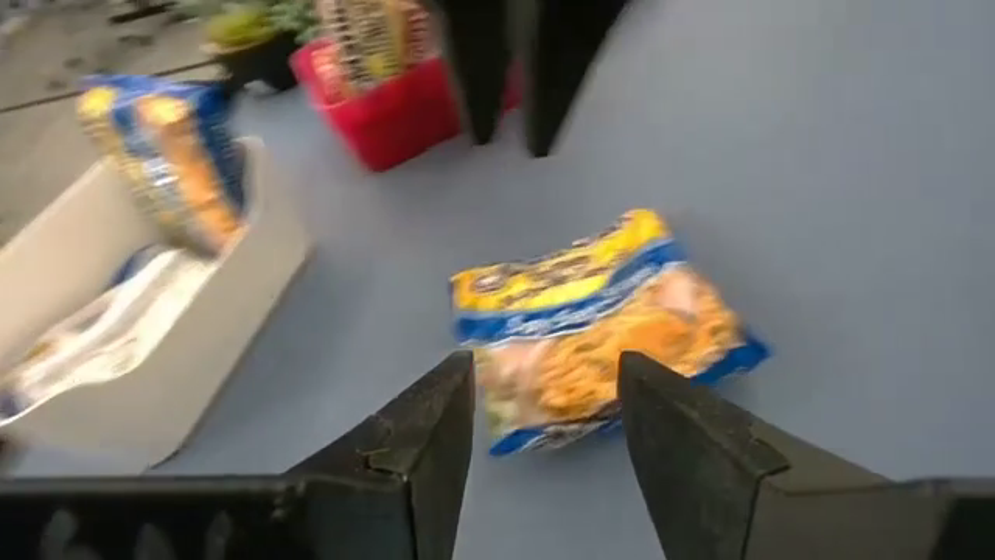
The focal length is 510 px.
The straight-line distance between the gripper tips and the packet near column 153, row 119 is 288 millimetres.
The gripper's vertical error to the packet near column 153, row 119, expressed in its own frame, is 47 millimetres up.
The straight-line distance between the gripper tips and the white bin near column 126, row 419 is 246 millimetres.
